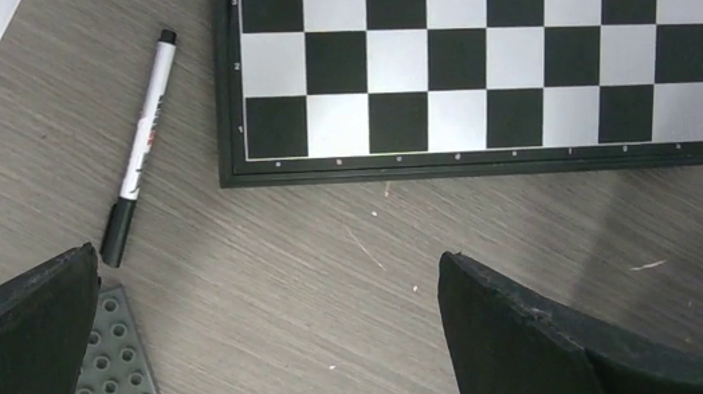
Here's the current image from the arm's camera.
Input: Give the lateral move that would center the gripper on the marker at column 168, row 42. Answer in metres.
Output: 0.059 m to the left
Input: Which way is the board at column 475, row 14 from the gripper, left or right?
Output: right
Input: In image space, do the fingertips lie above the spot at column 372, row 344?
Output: yes
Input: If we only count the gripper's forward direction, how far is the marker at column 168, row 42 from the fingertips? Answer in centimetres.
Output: ~19.9 cm
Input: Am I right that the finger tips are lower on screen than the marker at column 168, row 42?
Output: yes
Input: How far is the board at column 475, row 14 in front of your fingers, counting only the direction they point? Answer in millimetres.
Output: ~211 mm
